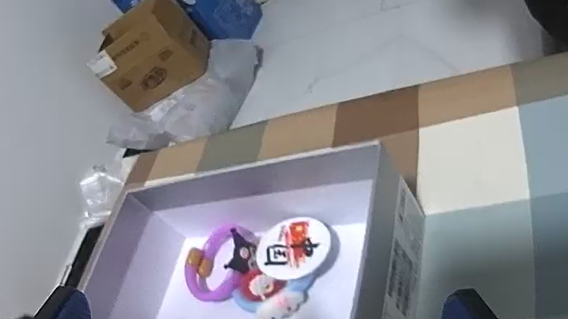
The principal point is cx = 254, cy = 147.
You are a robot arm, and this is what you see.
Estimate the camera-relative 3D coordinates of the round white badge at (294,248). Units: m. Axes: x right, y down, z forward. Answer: (0.014, 0.045, 0.239)
